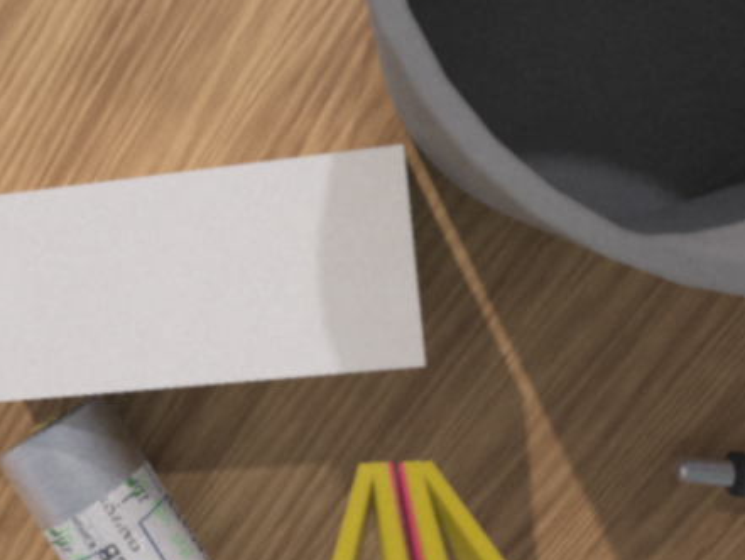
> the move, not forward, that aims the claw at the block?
Left 1.5 inches / up 0.4 inches.
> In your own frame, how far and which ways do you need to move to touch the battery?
Left 2.0 inches / down 1.7 inches / forward 1.4 inches.
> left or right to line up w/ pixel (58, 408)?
Left.
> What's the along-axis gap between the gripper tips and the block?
About 1.6 inches.
